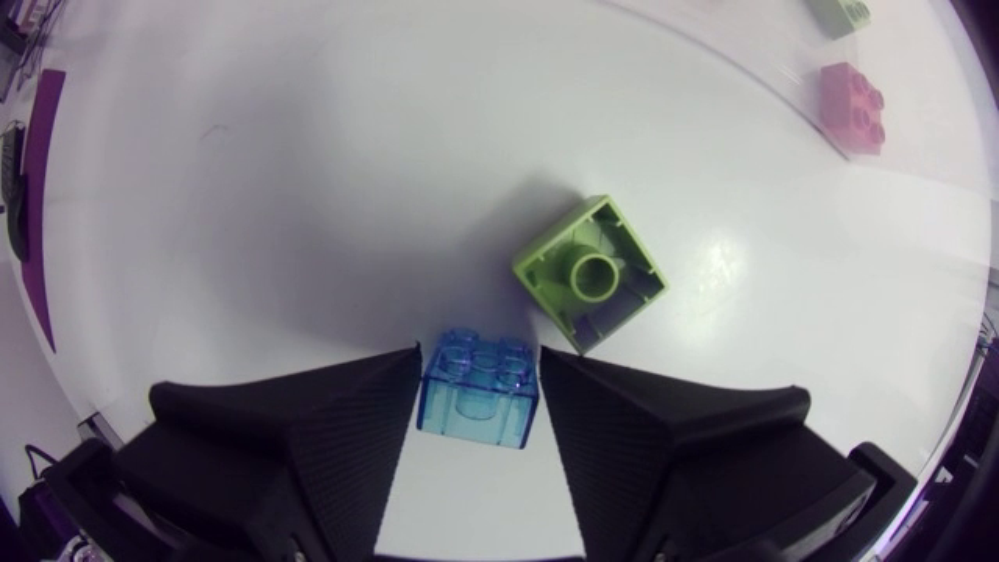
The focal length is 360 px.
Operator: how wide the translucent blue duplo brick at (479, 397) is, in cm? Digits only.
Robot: 3.6
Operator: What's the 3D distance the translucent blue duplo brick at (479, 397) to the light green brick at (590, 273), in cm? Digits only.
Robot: 5.1
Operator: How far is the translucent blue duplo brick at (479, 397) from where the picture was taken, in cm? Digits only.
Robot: 10.5
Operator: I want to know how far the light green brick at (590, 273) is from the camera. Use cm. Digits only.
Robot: 9.6
